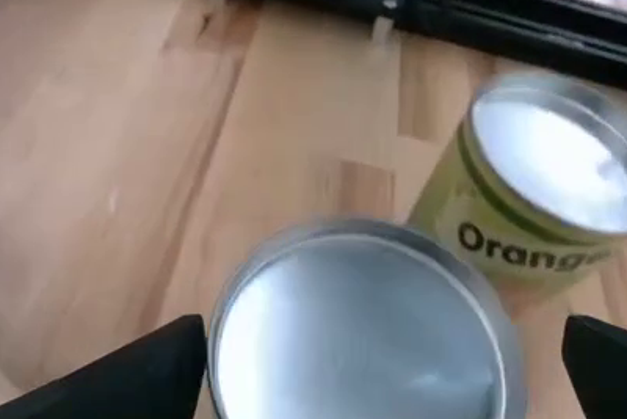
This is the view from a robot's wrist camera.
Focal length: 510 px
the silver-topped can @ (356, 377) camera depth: 0.10 meters.
